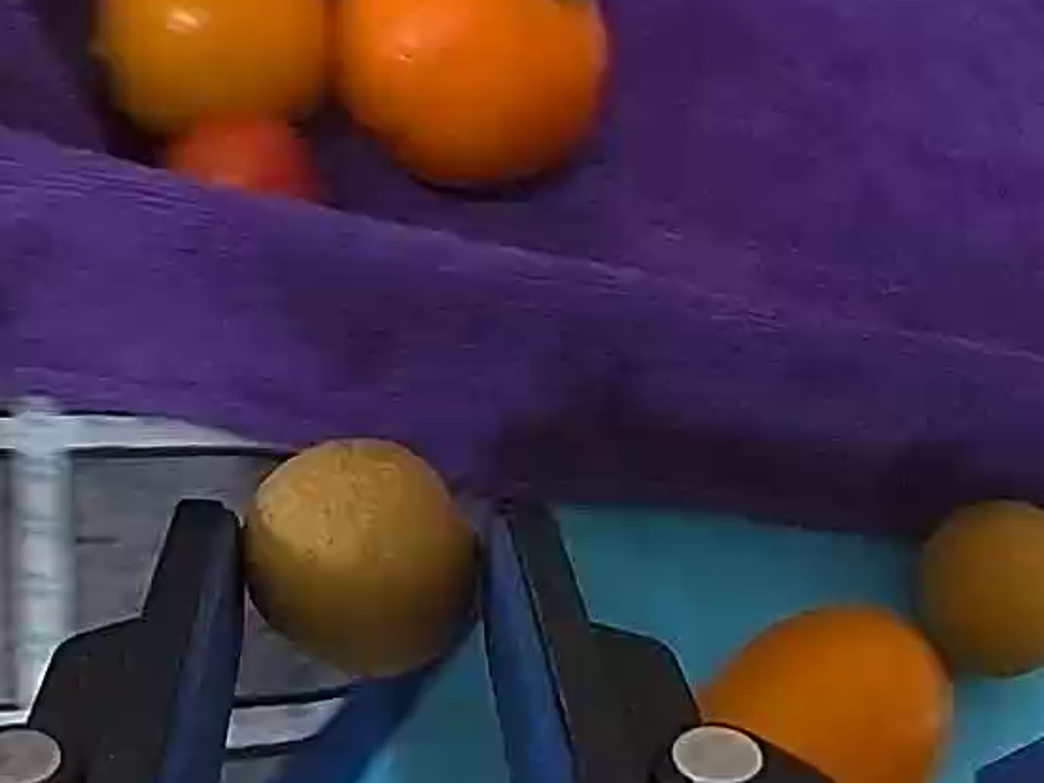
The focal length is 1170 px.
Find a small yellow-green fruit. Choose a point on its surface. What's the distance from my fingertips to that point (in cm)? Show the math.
Where the fingertips would meet: at (356, 543), depth ≈ 13.1 cm
Small yellow-green fruit: at (360, 583), depth ≈ 11.2 cm
Ahead = object depth - fingertip depth = 11.2 - 13.1 = -1.9 cm
Right of the fingertips ≈ 0.0 cm
Down from the fingertips ≈ -0.1 cm
Straight-line distance = sqrt(ahead^2 + right^2 + down^2) = sqrt((-1.9)^2 + 0.0^2 + (-0.1)^2) = 1.9 cm
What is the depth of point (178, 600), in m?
0.099
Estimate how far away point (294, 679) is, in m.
0.130
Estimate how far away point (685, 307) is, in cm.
13.5
